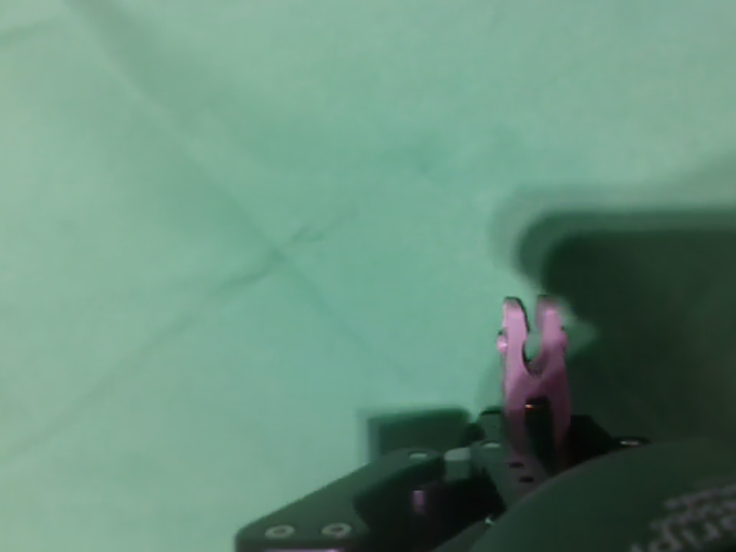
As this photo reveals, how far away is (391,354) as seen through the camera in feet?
0.701

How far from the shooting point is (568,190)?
0.676ft

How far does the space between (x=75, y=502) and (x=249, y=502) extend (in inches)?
2.14

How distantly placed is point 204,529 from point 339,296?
8.5 centimetres

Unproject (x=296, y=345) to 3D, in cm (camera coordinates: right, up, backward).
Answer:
(-2.2, -2.2, -21.6)

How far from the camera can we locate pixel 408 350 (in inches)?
8.39

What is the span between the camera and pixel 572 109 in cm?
20.4

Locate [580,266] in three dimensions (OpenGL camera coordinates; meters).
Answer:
(0.065, 0.003, -0.207)

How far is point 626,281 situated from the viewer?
0.207 m

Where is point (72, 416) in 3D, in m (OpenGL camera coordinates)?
(-0.091, -0.044, -0.224)

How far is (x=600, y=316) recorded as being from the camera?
20.8 cm

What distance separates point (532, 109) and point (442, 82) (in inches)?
1.12

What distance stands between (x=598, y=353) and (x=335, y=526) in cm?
12.4

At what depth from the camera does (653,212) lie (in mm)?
205

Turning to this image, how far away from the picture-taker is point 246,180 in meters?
0.213

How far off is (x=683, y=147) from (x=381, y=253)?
0.096m

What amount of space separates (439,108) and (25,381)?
153 millimetres

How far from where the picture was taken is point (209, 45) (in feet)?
0.694
